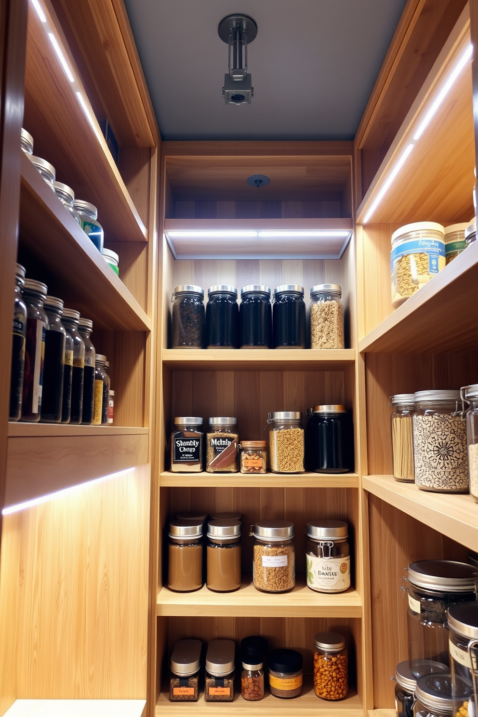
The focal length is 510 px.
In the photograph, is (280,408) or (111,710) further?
(280,408)

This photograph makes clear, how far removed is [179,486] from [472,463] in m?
0.98

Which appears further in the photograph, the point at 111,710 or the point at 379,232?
the point at 379,232

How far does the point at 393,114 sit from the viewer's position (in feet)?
4.88

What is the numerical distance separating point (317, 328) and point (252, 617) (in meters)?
1.01

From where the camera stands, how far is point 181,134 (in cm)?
170

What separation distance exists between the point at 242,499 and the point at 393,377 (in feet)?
2.25

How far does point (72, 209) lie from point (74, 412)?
40 centimetres

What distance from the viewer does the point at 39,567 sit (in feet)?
4.94

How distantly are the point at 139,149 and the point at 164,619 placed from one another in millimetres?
1518

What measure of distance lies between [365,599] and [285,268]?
115cm

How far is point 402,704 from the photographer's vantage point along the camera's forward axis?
4.10 feet

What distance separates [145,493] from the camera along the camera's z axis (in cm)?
151

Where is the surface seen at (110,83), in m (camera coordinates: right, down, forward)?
(-0.34, -0.72, 1.35)

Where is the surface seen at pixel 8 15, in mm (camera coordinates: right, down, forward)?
(-284, -423, 635)

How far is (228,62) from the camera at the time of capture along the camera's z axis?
1272mm

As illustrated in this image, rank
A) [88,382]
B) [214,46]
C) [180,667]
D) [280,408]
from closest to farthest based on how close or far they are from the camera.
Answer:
1. [88,382]
2. [214,46]
3. [180,667]
4. [280,408]

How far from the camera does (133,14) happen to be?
1211 mm

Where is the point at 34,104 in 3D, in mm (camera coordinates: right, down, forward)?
(-423, -524, 1062)

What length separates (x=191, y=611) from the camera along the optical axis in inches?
59.2

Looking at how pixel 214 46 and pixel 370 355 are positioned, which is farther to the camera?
pixel 370 355

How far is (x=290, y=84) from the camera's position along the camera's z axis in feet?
4.71

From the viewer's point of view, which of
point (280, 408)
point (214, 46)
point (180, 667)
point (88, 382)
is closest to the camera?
point (88, 382)
